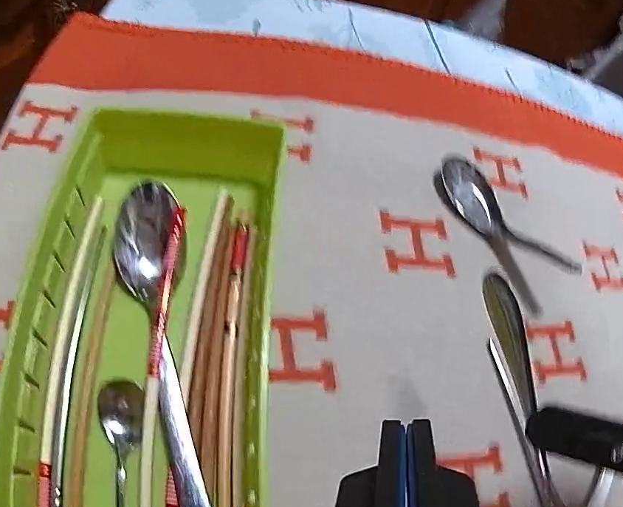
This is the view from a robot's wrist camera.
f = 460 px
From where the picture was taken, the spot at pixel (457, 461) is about 214 mm away.
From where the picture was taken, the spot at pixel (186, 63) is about 328 mm away.
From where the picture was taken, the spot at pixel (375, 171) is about 308 mm away.
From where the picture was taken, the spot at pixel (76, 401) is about 193 mm away.
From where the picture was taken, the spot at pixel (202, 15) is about 384 mm away.
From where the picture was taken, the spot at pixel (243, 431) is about 198 mm away.
